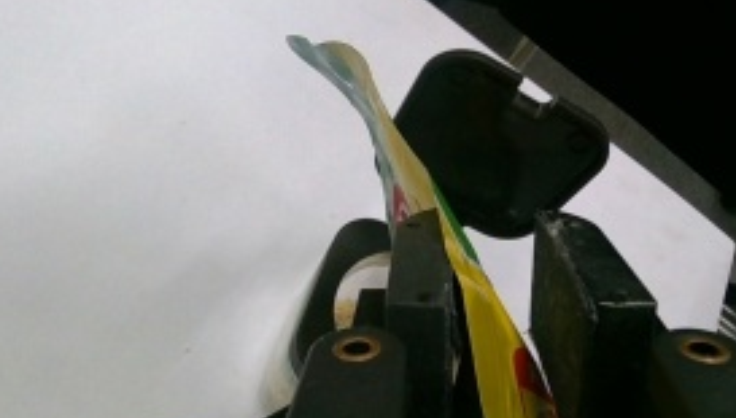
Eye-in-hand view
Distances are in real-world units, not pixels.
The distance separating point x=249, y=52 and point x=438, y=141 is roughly 0.198 m.
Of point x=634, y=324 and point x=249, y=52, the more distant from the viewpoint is point x=249, y=52.
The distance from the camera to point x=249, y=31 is 0.382 m.
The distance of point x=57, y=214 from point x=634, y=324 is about 0.278 m.
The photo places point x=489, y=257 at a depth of 0.354 m.
